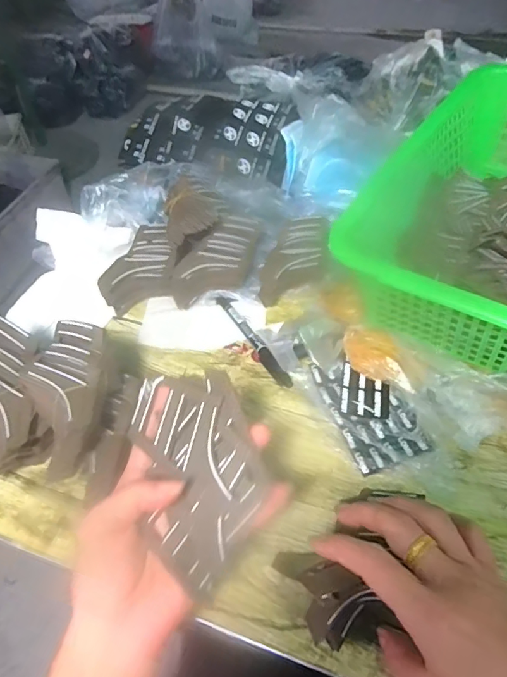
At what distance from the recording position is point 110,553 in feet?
0.930

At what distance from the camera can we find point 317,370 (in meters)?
0.473

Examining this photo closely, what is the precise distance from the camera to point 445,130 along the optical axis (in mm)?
525

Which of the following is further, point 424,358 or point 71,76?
point 71,76

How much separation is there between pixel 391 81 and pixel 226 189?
289 mm

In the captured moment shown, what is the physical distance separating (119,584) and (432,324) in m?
0.307

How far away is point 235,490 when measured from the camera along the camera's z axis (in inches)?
12.20

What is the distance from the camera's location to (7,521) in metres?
0.397

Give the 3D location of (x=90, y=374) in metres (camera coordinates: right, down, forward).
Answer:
(-0.122, 0.027, 0.375)

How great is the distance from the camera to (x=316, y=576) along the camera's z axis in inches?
14.19

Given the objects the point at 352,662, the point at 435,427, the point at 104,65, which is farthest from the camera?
the point at 104,65

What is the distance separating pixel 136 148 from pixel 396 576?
0.533 m

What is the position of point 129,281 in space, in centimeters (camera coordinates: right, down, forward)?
(-12.4, -5.7, 50.2)

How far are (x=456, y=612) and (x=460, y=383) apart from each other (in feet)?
0.627

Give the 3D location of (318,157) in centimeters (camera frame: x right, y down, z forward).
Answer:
(7.6, -21.1, 58.4)

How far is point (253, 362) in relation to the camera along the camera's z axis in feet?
1.606

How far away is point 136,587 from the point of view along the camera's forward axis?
28.5 cm

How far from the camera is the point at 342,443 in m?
0.427

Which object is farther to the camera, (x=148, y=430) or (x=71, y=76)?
(x=71, y=76)

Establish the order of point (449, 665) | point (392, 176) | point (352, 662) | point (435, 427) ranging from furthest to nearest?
point (392, 176) > point (435, 427) > point (352, 662) > point (449, 665)

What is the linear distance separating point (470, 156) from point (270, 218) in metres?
0.246

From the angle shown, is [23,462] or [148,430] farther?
[23,462]
